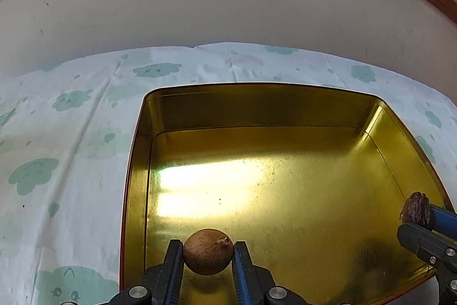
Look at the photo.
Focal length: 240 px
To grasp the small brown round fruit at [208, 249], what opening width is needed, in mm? 24 mm.
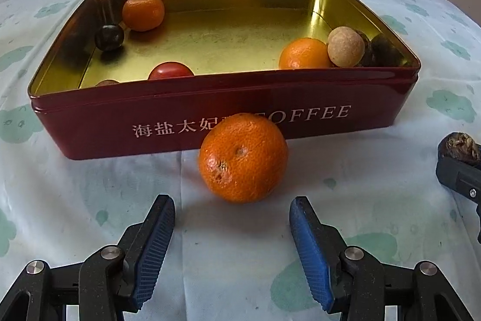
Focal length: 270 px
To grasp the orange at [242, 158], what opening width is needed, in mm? 39 mm.
